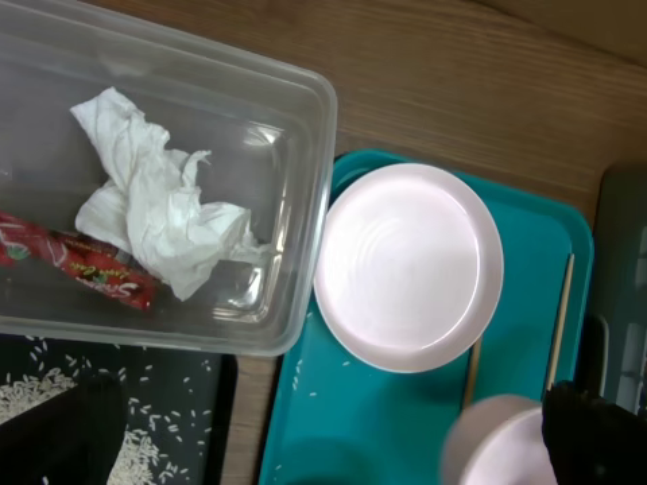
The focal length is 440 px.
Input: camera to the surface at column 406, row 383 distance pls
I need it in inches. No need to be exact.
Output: 16in
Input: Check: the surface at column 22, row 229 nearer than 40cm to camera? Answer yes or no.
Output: yes
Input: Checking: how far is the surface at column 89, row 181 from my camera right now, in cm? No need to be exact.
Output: 34cm
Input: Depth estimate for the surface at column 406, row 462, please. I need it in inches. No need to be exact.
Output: 16in
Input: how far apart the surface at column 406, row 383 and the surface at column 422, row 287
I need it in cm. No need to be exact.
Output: 9cm
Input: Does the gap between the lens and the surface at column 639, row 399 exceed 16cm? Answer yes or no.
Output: yes
